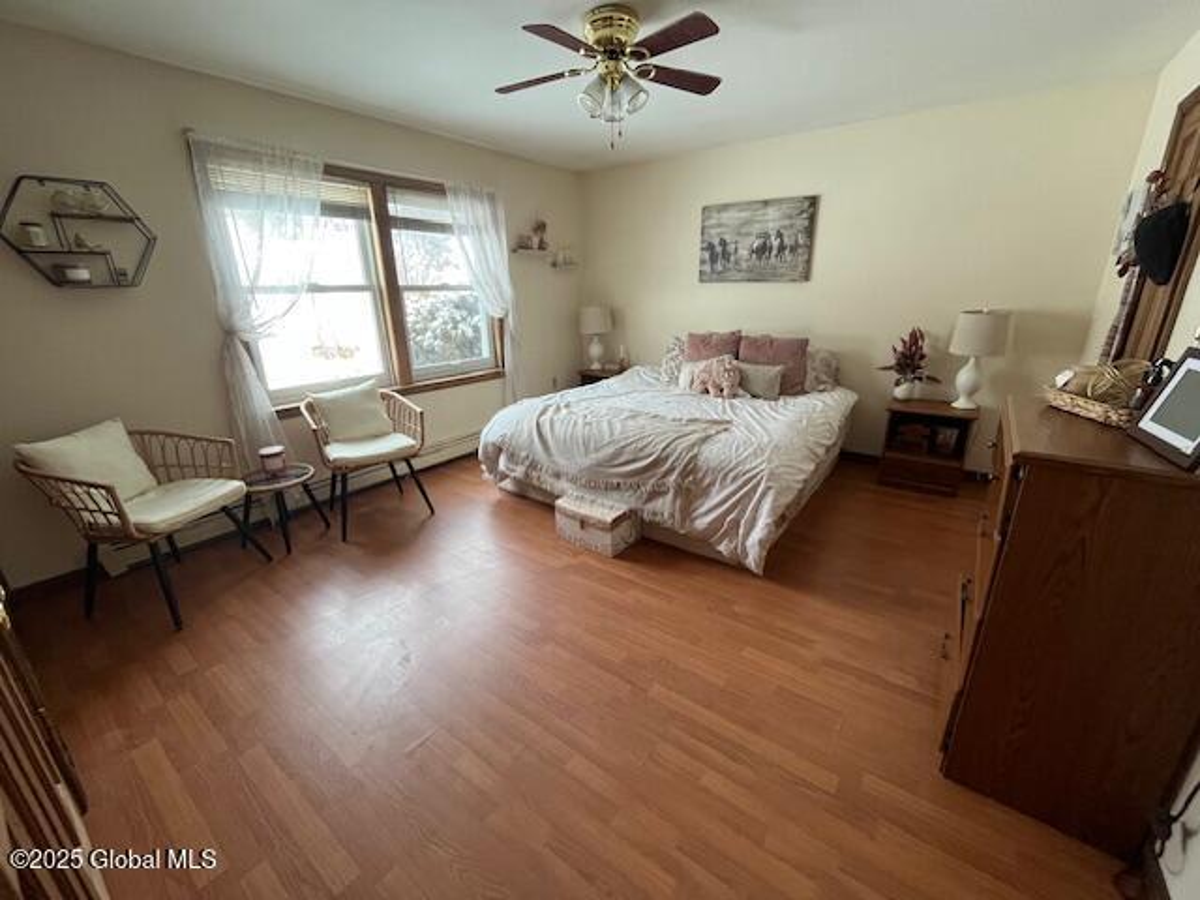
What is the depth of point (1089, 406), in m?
1.309
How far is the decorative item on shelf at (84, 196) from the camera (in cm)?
211.3
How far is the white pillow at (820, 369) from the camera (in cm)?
356.8
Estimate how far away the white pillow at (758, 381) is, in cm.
339.1
